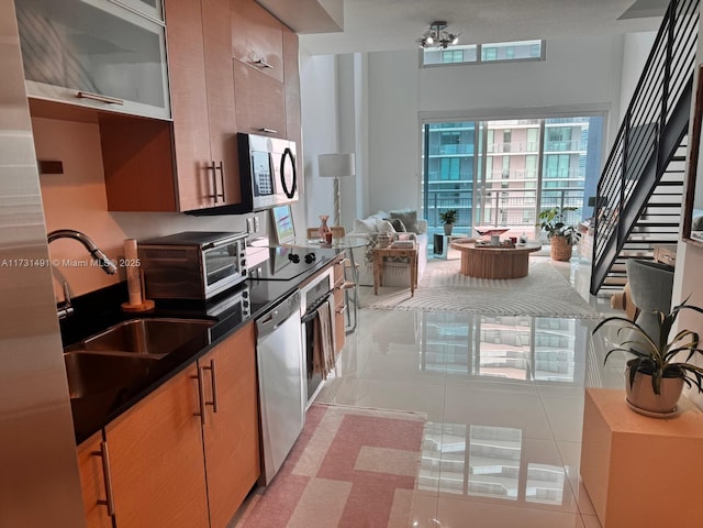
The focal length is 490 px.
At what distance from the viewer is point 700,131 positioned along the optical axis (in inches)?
89.5

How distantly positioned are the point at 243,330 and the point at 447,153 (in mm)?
7805

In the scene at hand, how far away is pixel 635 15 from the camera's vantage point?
13.5 ft

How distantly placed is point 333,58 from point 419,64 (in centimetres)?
215

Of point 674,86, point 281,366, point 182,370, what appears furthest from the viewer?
point 674,86

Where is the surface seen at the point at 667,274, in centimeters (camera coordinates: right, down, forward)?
(212, 7, 329)

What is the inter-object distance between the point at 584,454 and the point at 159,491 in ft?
5.95

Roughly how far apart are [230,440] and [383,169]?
7.59 meters

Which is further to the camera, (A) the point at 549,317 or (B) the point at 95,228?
(A) the point at 549,317

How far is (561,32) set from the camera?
4.64 metres

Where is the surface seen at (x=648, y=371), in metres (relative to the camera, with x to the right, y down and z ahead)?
(1.19, 0.43, 1.96)

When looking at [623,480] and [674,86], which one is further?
[674,86]

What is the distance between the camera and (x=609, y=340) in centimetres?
420

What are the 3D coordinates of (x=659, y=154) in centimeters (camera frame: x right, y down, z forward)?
(260, -92, 414)

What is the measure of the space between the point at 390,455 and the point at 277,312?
3.21 ft

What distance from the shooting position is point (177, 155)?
6.59 feet

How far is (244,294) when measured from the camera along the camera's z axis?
7.69 ft

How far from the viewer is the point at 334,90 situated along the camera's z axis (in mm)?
7199

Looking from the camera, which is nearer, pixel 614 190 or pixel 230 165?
pixel 230 165

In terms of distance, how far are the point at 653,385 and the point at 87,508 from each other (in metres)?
1.98

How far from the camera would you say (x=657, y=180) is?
14.0 feet

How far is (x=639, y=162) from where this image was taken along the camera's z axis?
491 centimetres

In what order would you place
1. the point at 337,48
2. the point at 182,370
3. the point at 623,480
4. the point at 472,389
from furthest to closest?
the point at 337,48 → the point at 472,389 → the point at 623,480 → the point at 182,370
